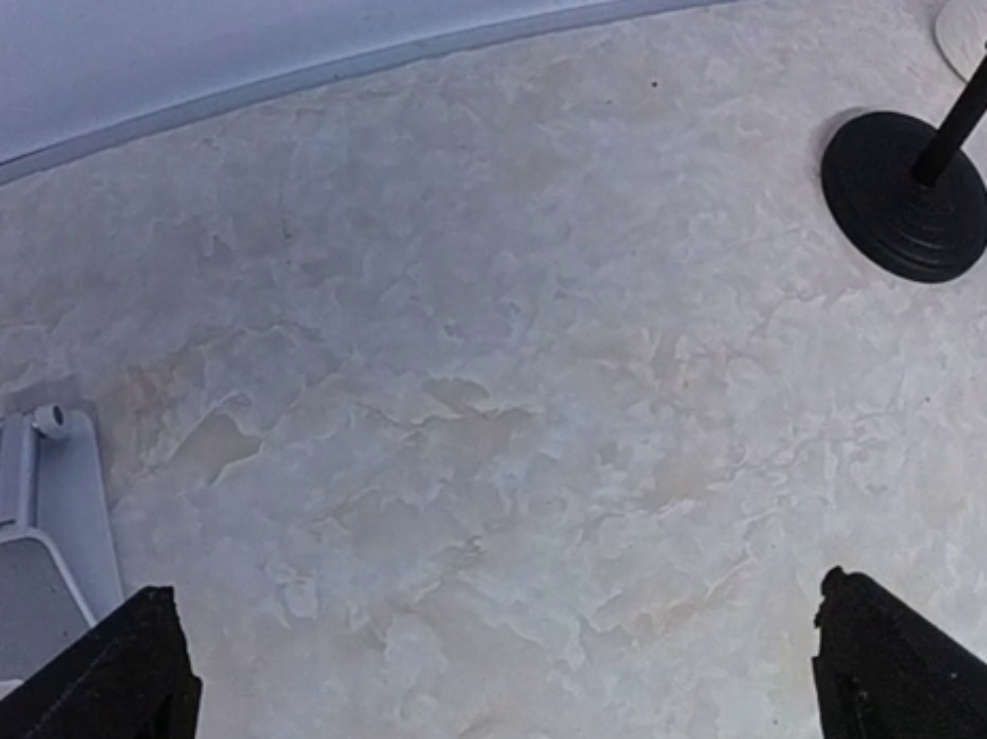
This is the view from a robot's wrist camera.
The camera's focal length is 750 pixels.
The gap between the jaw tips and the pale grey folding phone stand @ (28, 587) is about 24 centimetres.
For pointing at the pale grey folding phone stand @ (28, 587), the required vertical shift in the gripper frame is down.
